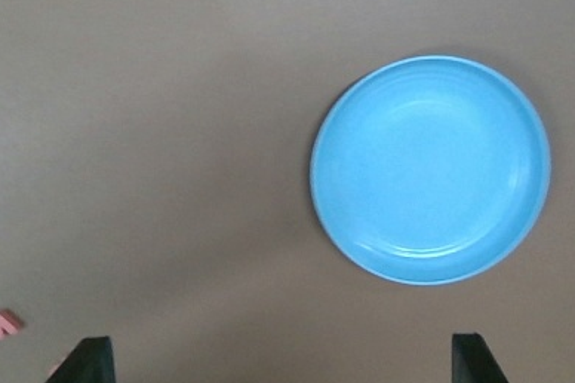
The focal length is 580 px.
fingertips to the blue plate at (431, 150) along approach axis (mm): 333
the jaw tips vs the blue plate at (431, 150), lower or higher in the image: lower
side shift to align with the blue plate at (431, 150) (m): 0.11 right
